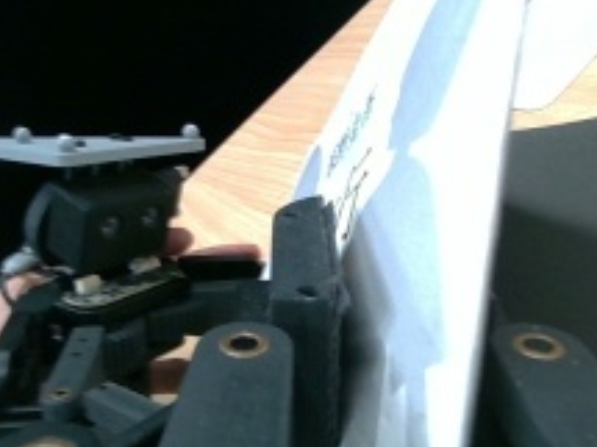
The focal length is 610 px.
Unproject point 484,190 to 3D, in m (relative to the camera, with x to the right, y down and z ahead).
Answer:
(0.023, -0.004, 0.074)

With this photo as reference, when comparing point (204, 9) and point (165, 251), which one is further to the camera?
point (204, 9)

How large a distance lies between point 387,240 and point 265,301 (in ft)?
0.452

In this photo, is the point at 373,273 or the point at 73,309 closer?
the point at 373,273

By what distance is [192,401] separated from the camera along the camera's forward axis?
67mm

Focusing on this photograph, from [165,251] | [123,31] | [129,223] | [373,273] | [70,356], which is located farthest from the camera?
[123,31]

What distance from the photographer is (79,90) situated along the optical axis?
1177 mm

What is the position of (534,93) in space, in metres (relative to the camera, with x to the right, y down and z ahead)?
(0.122, -0.067, 0.308)

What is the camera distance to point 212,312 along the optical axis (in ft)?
0.752

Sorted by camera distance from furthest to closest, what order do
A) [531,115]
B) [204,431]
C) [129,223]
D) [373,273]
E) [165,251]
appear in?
[531,115] > [165,251] > [129,223] > [373,273] > [204,431]

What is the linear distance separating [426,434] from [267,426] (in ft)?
0.066

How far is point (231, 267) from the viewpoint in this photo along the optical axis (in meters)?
0.259

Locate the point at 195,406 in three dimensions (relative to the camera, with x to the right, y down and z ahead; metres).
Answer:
(-0.011, 0.020, 0.066)

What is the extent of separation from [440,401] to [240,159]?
447 mm

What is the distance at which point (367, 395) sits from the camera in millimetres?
87

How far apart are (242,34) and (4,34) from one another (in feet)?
1.469

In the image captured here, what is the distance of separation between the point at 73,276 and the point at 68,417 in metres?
0.070

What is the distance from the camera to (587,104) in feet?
0.911

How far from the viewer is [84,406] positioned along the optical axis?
163 mm

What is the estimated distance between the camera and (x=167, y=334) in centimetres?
22.6

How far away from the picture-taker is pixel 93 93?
1185 millimetres

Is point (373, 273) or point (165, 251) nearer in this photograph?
point (373, 273)
